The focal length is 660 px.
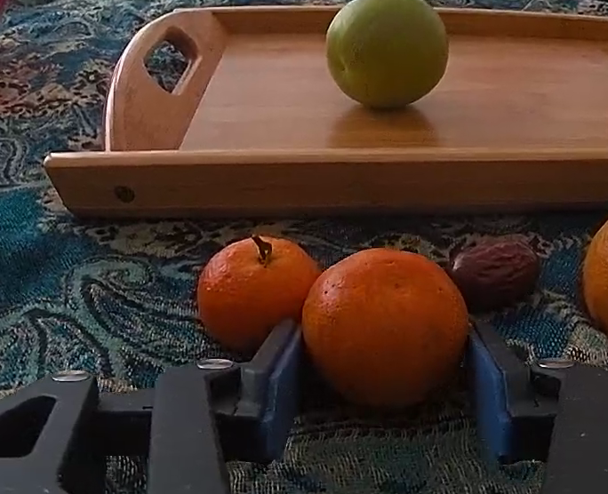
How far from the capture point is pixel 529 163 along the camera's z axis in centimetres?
23.1

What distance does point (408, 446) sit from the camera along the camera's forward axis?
0.15m

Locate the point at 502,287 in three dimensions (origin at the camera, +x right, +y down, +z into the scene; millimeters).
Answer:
(59, 13, 191)

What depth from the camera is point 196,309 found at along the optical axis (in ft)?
0.65

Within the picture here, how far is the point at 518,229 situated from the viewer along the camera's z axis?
0.24 m

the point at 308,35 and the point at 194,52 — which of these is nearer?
the point at 194,52

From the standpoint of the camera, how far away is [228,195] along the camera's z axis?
240 millimetres

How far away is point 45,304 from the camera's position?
0.20m

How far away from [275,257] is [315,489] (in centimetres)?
5.9

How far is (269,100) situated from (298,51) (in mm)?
91

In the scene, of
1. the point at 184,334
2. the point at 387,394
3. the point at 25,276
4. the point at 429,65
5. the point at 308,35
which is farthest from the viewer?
the point at 308,35

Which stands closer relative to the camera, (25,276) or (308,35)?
(25,276)

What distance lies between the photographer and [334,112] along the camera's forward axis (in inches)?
12.47

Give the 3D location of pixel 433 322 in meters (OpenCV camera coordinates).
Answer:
(0.027, 0.016, 0.138)

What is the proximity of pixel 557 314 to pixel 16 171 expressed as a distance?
23.8cm

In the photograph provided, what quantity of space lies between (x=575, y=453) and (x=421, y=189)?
0.555ft

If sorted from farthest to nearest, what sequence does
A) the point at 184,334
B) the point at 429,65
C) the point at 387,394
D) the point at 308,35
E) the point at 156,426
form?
1. the point at 308,35
2. the point at 429,65
3. the point at 184,334
4. the point at 387,394
5. the point at 156,426

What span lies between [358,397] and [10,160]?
22.9cm

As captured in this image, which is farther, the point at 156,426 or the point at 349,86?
the point at 349,86

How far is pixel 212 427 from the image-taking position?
8.7 cm

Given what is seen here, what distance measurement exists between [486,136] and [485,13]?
0.19 meters

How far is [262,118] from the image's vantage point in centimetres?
31.1

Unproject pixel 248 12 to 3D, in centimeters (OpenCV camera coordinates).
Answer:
(-4.1, -16.2, 44.3)
